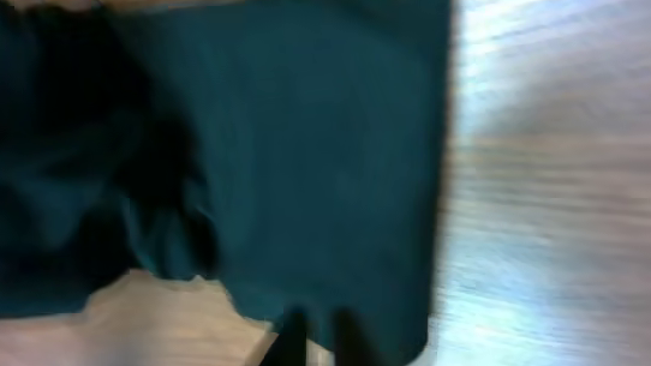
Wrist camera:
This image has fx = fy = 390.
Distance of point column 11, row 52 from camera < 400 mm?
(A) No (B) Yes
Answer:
(B) Yes
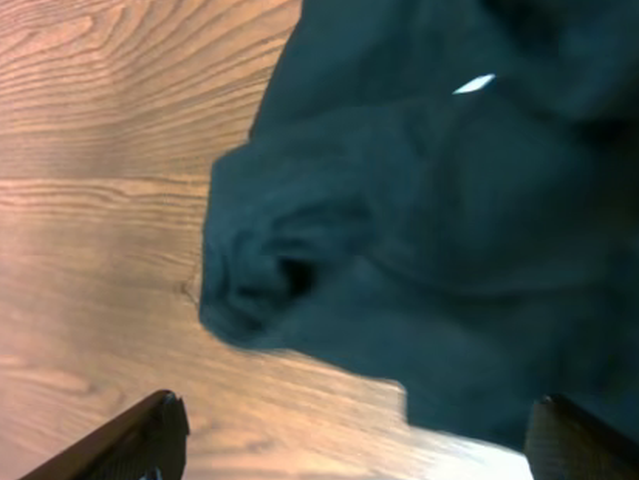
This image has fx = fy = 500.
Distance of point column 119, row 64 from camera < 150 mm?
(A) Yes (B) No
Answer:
(B) No
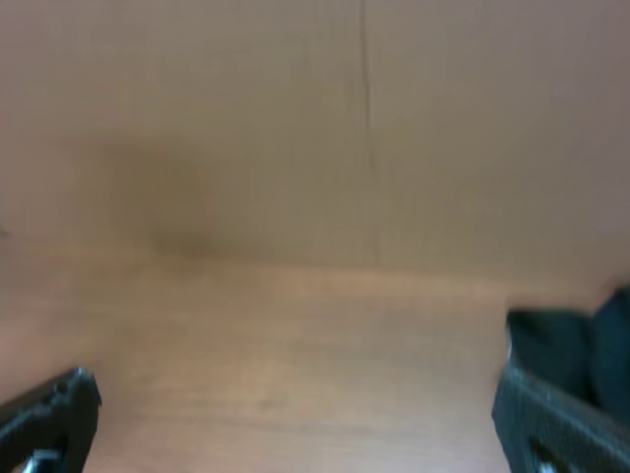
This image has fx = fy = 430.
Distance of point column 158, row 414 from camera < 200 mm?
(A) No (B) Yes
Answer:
(A) No
